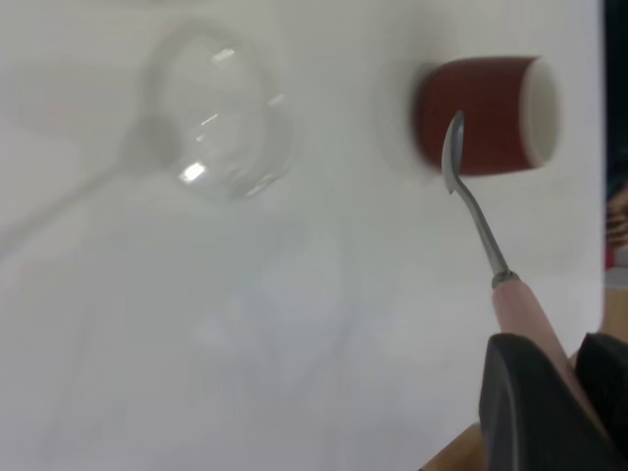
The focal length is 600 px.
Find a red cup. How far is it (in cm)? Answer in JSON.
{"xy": [504, 95], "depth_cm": 41.8}
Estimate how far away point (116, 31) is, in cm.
27.7
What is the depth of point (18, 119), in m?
0.246
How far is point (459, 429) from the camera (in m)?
0.565
